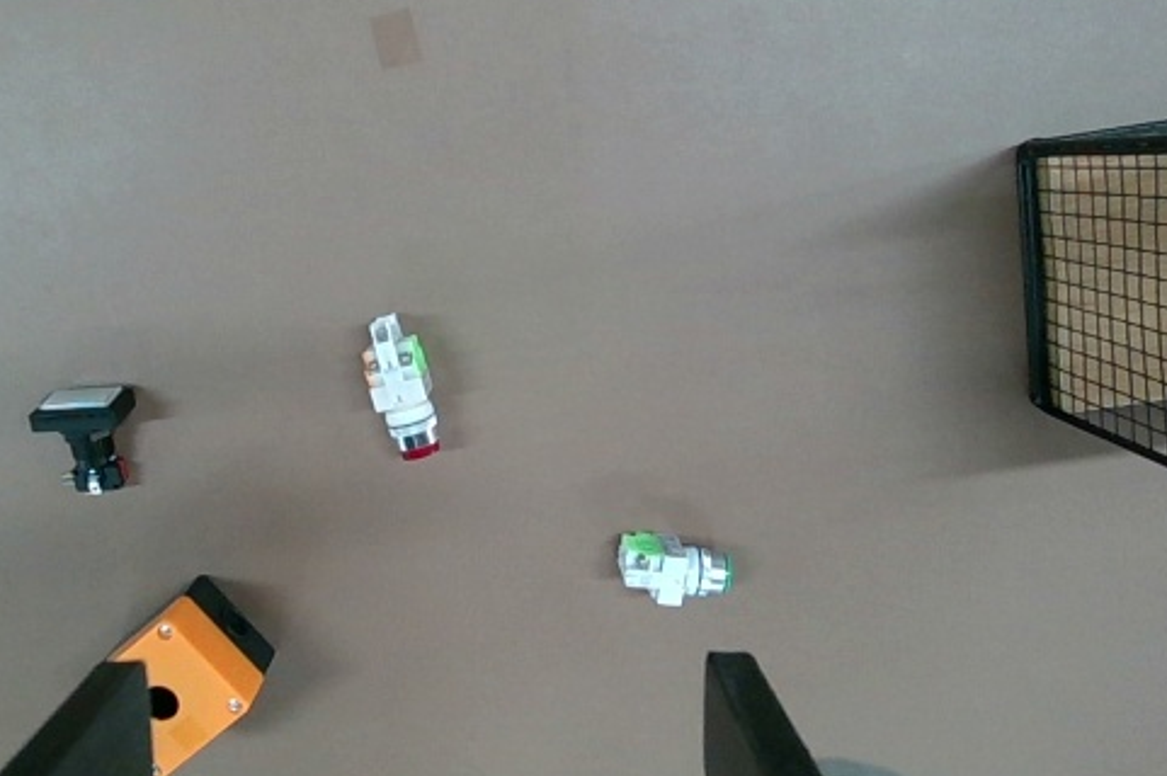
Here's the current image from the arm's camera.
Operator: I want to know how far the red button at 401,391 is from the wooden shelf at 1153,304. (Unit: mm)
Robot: 378 millimeters.
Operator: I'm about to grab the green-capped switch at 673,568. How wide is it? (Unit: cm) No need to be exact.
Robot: 4 centimeters.
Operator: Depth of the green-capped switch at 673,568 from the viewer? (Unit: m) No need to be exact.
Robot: 0.54 meters.
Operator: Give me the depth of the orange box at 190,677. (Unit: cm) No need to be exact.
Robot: 52 centimeters.
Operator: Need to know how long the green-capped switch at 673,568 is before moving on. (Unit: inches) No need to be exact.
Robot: 3 inches.
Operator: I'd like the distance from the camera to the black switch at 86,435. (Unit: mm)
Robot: 541 millimeters.
